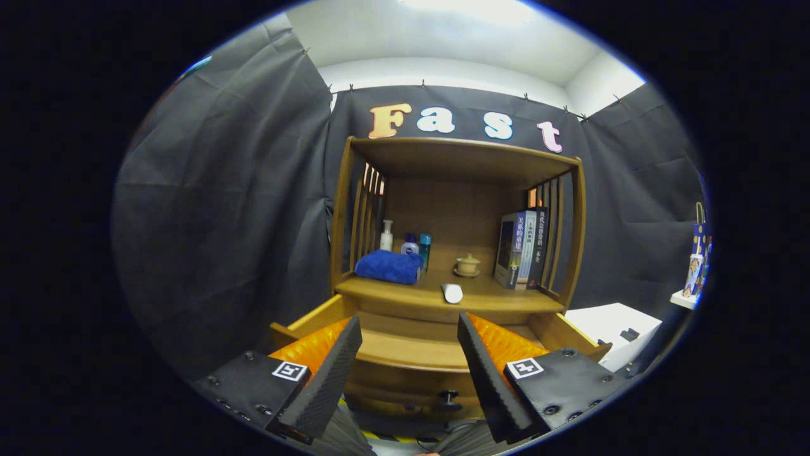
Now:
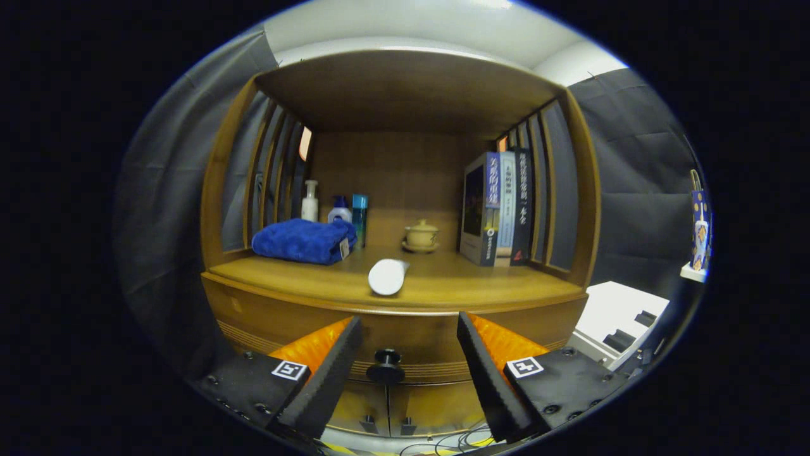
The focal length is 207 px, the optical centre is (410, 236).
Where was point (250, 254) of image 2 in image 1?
[353, 275]
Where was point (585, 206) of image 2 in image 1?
[573, 256]
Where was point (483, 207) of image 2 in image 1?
[511, 251]
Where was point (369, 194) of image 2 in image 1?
[431, 232]
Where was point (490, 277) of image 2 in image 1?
[512, 296]
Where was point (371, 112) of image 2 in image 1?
[436, 171]
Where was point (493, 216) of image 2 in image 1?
[517, 257]
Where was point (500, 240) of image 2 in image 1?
[520, 273]
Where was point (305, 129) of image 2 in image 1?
[380, 176]
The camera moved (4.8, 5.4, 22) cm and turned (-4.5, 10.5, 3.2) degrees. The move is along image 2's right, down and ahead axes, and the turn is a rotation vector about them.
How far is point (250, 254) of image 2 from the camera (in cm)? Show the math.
Same point in image 1: (353, 275)
Lens distortion: too large to triangulate
Depth ≈ 31.2 cm
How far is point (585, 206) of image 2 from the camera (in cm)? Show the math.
Same point in image 1: (573, 256)
Lens distortion: too large to triangulate
Depth ≈ 23.0 cm
